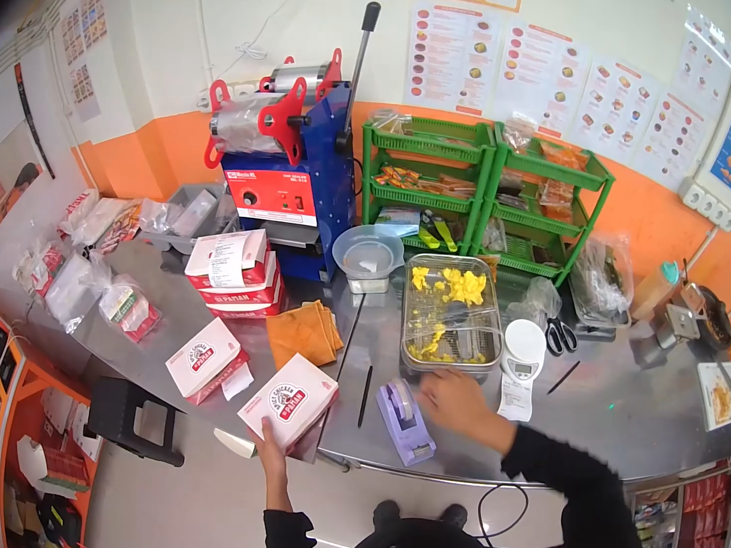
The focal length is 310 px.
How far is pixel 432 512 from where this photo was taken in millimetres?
1007

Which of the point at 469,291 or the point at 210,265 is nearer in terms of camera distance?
the point at 210,265

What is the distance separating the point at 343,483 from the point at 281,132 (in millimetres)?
1396

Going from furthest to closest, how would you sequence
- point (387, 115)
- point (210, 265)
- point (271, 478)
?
point (387, 115) > point (210, 265) > point (271, 478)

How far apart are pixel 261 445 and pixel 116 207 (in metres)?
1.389

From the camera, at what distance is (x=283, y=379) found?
0.545 meters

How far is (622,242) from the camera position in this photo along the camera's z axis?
0.635 m

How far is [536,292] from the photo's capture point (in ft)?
2.243

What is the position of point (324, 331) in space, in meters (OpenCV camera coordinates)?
(-0.089, 0.124, 0.656)

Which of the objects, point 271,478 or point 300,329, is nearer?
point 271,478

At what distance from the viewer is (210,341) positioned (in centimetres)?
60.4

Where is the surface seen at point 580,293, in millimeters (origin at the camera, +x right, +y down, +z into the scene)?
(574, 45, 674)

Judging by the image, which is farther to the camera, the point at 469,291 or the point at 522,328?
the point at 469,291

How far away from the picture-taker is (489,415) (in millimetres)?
355

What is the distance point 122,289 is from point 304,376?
1.928ft

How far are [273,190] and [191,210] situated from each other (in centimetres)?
50.2

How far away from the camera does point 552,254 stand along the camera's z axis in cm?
82.1

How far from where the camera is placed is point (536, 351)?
1.958ft

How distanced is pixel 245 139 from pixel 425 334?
0.534 metres

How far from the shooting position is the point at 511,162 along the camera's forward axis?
0.591 meters

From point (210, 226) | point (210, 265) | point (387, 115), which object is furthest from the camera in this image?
point (210, 226)

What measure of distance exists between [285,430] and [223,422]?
0.971 meters

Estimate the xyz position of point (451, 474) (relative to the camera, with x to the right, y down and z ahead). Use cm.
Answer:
(20.1, 48.6, 60.7)
